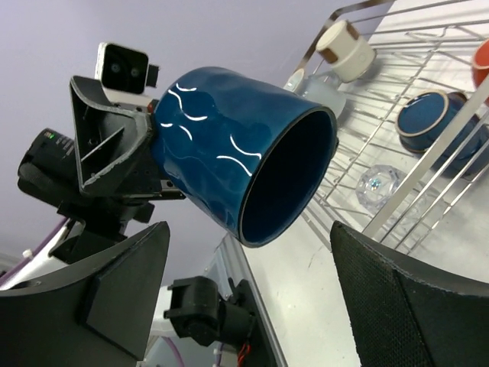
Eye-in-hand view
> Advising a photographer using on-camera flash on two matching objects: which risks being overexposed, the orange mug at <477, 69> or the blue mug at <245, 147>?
The blue mug.
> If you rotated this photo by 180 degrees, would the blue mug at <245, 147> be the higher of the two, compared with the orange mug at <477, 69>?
Yes.
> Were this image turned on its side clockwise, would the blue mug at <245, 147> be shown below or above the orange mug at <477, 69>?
Above.
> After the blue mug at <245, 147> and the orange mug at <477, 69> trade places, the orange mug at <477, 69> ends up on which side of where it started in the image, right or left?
Left.
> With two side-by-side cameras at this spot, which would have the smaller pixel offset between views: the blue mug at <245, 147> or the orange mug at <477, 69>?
The orange mug.
